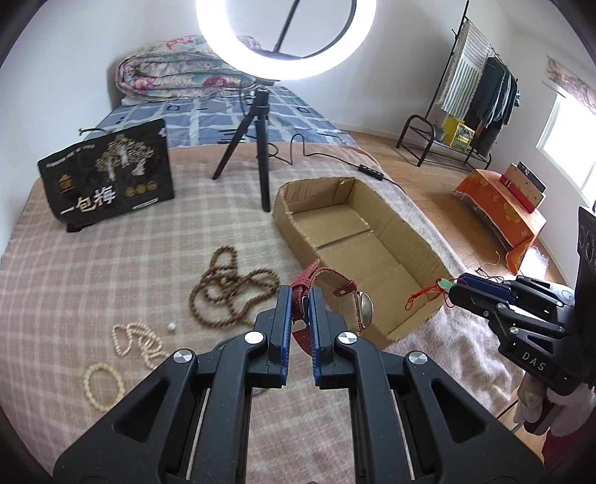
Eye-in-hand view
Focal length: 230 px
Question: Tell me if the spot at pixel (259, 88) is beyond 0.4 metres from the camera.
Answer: no

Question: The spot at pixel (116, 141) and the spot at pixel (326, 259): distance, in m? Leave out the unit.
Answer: 0.359

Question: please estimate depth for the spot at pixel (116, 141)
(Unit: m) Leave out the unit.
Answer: 0.230

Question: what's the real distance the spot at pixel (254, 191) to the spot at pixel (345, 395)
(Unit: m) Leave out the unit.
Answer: 0.361

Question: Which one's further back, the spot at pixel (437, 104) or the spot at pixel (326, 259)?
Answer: spot at pixel (437, 104)

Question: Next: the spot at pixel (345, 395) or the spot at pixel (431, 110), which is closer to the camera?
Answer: spot at pixel (345, 395)

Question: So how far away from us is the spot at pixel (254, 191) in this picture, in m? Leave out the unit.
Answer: 0.418

